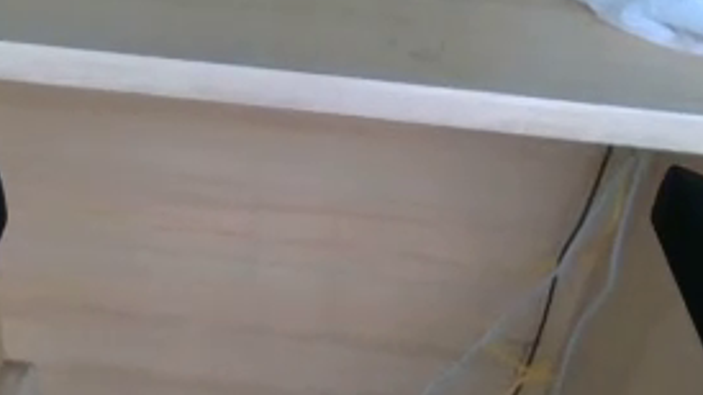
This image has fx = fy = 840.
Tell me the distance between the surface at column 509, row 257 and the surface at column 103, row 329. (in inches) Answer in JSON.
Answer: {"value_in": 20.8}
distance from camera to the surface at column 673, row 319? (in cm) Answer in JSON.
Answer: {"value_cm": 80.5}
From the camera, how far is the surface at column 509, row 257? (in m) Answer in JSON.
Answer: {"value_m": 1.007}
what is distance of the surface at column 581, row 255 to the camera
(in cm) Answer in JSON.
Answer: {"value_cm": 97.1}
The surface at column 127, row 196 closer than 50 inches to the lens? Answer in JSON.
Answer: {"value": true}
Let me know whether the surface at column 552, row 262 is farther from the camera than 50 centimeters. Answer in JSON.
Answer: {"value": true}
